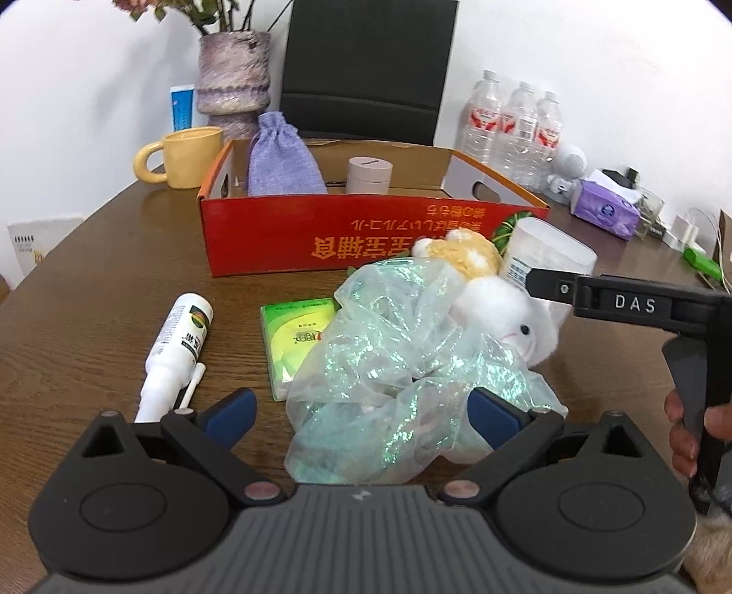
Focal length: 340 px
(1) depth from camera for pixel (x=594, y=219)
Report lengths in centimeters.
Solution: 53 cm
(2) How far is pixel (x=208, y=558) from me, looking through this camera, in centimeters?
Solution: 4 cm
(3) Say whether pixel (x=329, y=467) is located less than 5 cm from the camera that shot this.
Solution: no
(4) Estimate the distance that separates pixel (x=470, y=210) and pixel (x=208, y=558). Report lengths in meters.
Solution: 0.30 m
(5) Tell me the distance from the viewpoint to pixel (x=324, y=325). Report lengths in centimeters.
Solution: 21 cm
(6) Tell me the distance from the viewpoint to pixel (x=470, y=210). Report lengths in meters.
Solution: 0.28 m
